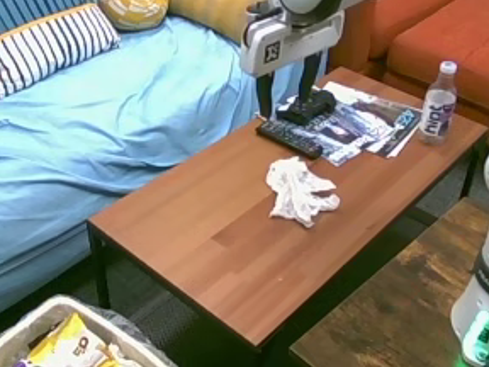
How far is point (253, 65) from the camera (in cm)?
100.8
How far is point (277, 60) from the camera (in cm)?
103.8
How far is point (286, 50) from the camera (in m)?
1.040
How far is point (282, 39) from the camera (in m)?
1.027
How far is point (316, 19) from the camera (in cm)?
86.6
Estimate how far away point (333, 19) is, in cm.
108.2
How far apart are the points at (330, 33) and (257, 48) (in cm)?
16.4
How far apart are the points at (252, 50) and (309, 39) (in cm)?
12.0
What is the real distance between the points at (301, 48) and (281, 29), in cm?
6.8
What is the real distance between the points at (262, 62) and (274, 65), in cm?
3.0
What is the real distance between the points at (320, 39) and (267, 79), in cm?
11.3
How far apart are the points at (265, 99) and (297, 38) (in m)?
0.111
